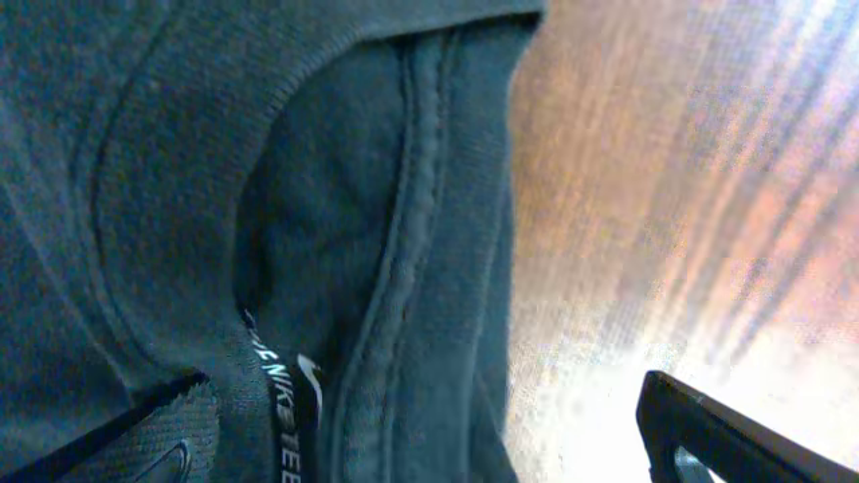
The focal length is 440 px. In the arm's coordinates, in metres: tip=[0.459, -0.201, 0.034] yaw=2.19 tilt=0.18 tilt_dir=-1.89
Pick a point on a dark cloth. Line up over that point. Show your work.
Dark cloth: at (258, 207)
Spot straight below the gripper: (431, 370)
Gap right in the image ≈ -0.042 m
Gap up in the image ≈ 0.038 m
Image right, in the arm's axes = (cos(yaw), sin(yaw)) = (cos(2.19), sin(2.19)) = (-0.580, 0.814)
Image up, in the arm's axes = (-sin(yaw), cos(yaw)) = (-0.814, -0.580)
Move = gap right × image right + gap up × image up = -0.042 × (-0.580, 0.814) + 0.038 × (-0.814, -0.580) = (-0.007, -0.056) m
New position = tip + move = (0.459, -0.201) + (-0.007, -0.056) = (0.452, -0.257) m
Length of the move = √((-0.007)² + (-0.056)²) = 0.056 m
Already lined up (within 0.02 m)? 0.056 ≥ 0.02, so no
